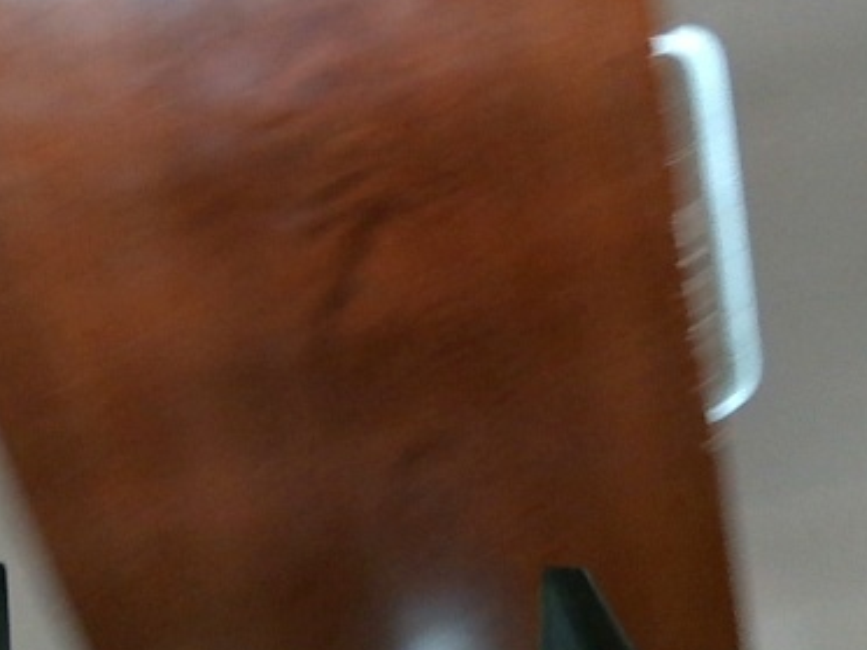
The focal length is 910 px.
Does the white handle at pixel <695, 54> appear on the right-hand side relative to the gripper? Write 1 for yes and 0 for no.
1

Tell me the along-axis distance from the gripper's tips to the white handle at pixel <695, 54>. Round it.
0.34 m.

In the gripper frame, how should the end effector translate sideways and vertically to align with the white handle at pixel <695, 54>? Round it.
0.21 m to the right and 0.14 m up.

